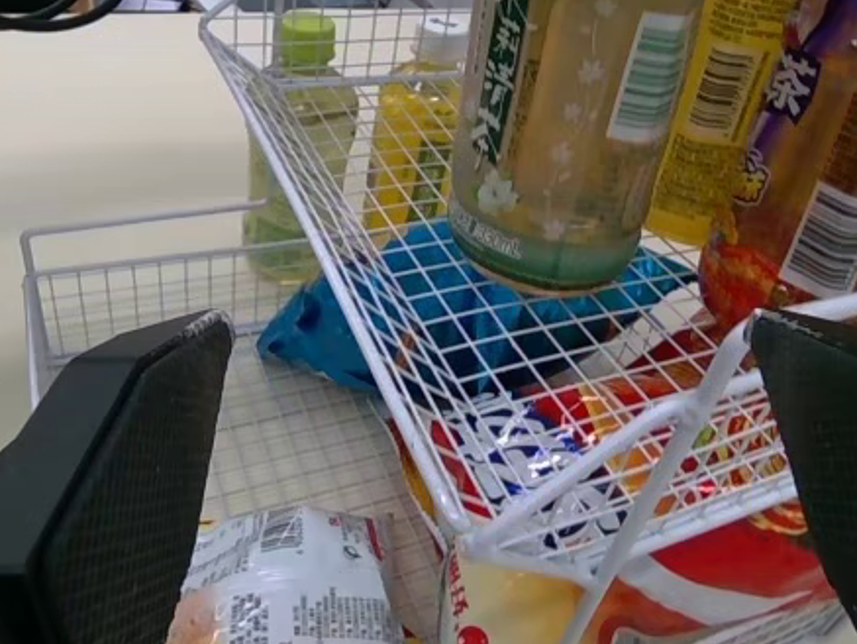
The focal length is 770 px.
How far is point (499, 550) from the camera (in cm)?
13.8
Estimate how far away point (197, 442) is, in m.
0.087
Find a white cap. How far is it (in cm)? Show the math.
Pixel: (440, 38)
Edges: (439, 62), (445, 15)
Apparent size = √((445 − 439)² + (62 − 15)²) = 47 px
Physical size ≈ 2.6 cm
Distance from the camera = focal length × physical size / apparent size = 770 × 2.6 / 47 = 42.6 cm
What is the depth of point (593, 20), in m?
0.181
